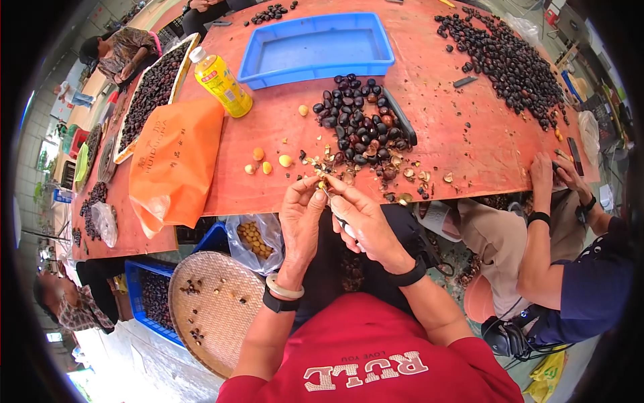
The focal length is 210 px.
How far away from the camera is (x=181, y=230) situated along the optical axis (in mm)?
610

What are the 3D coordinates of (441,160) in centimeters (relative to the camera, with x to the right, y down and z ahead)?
(23.4, -7.8, 37.4)

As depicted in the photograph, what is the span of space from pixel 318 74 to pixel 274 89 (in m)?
0.12

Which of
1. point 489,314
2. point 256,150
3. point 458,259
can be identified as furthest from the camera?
point 458,259

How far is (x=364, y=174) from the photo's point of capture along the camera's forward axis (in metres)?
0.39

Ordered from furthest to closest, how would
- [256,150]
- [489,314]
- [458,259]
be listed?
[458,259], [489,314], [256,150]

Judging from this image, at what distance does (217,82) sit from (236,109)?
10.4 centimetres

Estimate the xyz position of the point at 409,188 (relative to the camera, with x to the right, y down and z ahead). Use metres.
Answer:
(0.155, -0.018, 0.370)

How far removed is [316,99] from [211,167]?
282 mm

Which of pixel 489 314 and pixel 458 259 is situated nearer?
pixel 489 314

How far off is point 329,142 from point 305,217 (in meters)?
0.18

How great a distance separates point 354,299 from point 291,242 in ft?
0.66

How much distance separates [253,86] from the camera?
0.43 meters

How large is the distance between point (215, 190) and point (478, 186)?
0.58 metres

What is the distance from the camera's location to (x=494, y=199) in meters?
0.67

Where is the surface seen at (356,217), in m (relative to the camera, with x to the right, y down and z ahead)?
(0.037, 0.025, 0.265)

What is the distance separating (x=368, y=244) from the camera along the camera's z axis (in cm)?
26.6

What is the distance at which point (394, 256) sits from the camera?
260 mm

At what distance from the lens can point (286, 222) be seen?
29.7 cm

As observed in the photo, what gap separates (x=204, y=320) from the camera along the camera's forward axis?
0.61 meters

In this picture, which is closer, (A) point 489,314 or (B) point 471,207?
(B) point 471,207

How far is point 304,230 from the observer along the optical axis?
28.9cm
